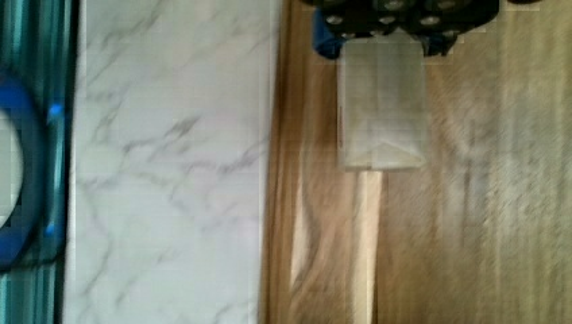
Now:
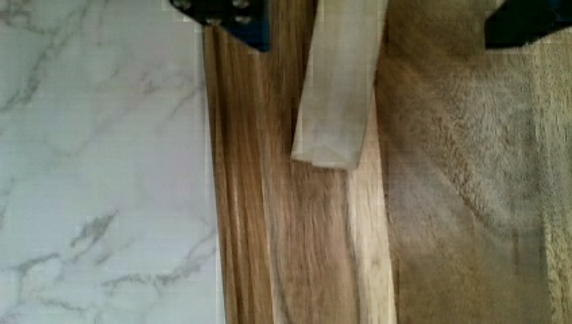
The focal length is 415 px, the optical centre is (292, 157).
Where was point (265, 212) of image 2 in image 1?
[303, 126]
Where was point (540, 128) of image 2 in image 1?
[500, 93]
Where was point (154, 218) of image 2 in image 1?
[225, 123]
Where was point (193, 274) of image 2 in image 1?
[246, 165]
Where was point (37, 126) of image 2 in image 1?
[152, 48]
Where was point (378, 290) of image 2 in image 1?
[371, 188]
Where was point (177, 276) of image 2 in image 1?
[234, 168]
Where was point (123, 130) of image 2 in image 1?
[213, 59]
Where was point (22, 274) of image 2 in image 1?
[125, 153]
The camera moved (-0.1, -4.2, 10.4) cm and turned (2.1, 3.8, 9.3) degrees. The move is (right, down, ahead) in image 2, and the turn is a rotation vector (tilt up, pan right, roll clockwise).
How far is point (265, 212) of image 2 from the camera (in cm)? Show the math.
Same point in image 1: (303, 126)
Lens distortion: small
With the camera's turn undone = (303, 126) rotated by (-2.1, -3.8, -9.3) degrees = (272, 142)
Disparity in y = 142 - 212 = -70 px
Pixels from centre = 142 - 157 = -15 px
Depth = (focal length * move down - pixels from centre * move ahead) / disparity = (415 * (-4.2) - (-15) * 10.4) / (-70) = (-1743 - (-156)) / (-70) = -1587 / (-70) = 22.7 cm
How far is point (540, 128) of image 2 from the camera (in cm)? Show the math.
Same point in image 1: (500, 93)
Lens distortion: small
With the camera's turn undone = (500, 93) rotated by (-2.1, -3.8, -9.3) degrees = (454, 81)
Disparity in x = 454 - 540 = -86 px
Pixels from centre = 454 - 292 = 162 px
Depth = (focal length * move right - pixels from centre * move ahead) / disparity = (415 * (-0.1) - 162 * 10.4) / (-86) = (-41.5 - 1684.8) / (-86) = -1726.3 / (-86) = 20.1 cm
